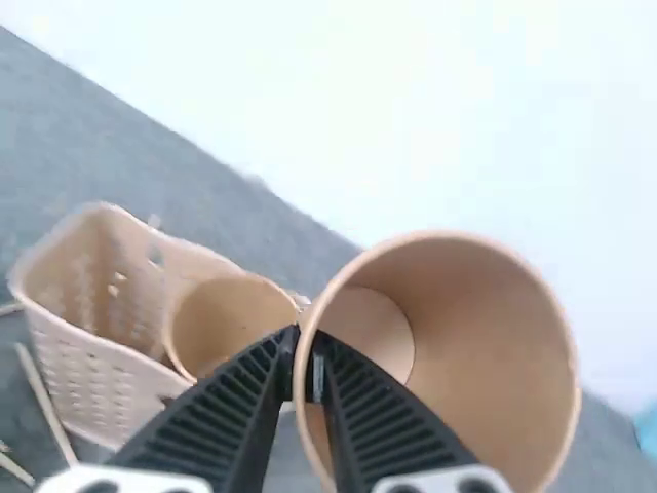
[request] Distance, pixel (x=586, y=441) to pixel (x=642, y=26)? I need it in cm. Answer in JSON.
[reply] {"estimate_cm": 41.6}
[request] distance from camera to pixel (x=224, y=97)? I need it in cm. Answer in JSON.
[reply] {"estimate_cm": 54.5}
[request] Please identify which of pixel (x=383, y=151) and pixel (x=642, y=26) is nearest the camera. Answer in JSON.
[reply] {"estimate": "pixel (x=642, y=26)"}
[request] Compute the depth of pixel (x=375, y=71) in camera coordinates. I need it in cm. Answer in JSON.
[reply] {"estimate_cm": 46.5}
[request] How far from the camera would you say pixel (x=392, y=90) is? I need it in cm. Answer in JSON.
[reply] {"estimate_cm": 46.9}
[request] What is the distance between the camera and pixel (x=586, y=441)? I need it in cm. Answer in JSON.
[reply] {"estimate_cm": 51.0}
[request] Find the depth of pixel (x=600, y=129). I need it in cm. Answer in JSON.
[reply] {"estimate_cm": 42.2}
